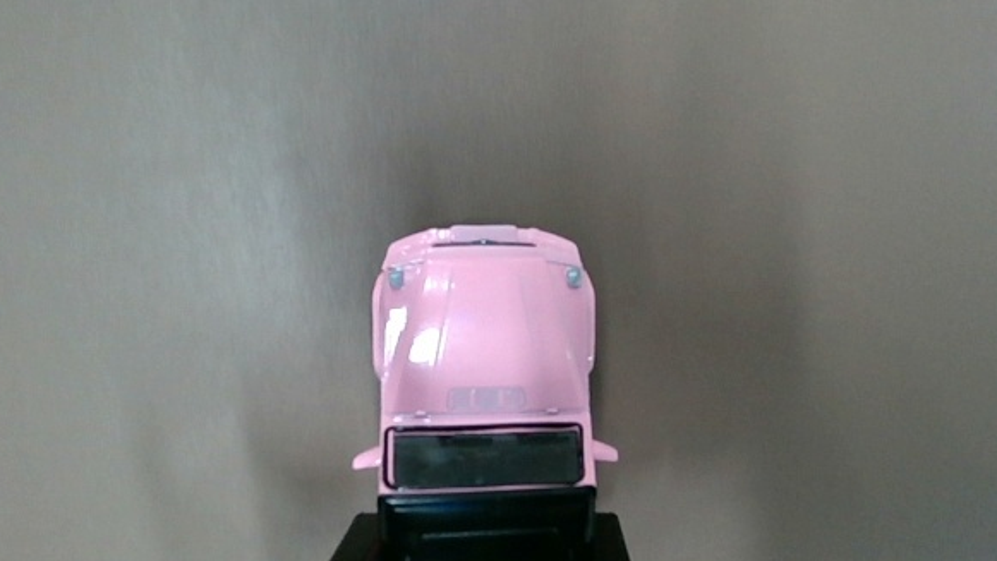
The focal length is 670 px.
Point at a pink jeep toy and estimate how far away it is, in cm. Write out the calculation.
Position in the image: (481, 306)
Opposite edges: (476, 227), (486, 488)
Span in the image = √((486 − 476)² + (488 − 227)²) = 261 px
True span ≈ 5.6 cm
Distance from the camera = focal length × true span / span in the image = 670 × 5.6 / 261 = 14.4 cm
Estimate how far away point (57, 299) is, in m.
0.158
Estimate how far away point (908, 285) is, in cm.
18.6
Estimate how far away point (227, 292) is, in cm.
16.3
